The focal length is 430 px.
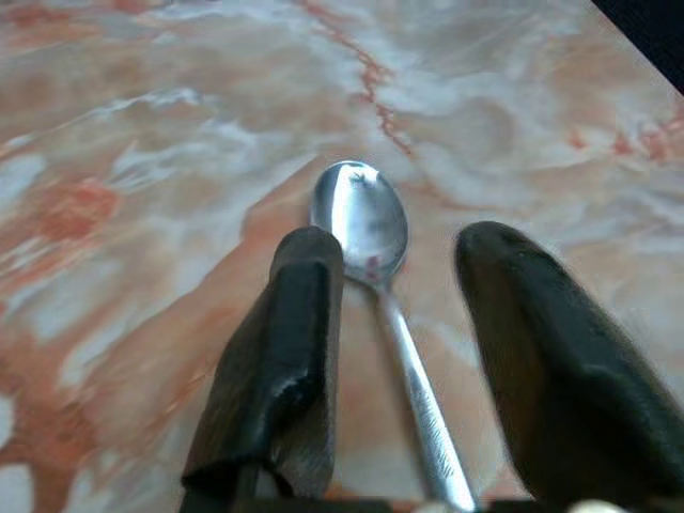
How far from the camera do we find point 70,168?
229 mm

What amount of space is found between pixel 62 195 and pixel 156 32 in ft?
0.65

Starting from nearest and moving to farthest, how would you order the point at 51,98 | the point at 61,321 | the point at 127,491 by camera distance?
the point at 127,491 → the point at 61,321 → the point at 51,98

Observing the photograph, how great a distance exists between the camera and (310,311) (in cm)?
7.1

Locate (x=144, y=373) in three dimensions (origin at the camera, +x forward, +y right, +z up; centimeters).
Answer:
(14.7, -6.7, -4.2)

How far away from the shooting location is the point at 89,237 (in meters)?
0.19

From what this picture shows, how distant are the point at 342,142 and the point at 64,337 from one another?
15.4 cm

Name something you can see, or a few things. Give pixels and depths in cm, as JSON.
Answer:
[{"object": "metal spoon", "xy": [368, 226], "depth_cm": 16.8}]

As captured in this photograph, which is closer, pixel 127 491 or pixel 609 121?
pixel 127 491

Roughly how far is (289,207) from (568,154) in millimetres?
140

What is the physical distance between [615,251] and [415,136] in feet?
0.36

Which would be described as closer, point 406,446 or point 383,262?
point 406,446

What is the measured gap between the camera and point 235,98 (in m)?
0.27

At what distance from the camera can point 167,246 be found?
18.7 centimetres

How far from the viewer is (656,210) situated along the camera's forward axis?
184 mm

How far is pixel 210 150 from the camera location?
0.760 feet

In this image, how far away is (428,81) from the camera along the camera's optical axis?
26.5 cm

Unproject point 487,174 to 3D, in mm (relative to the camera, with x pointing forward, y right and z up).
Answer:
(206, 71, 37)
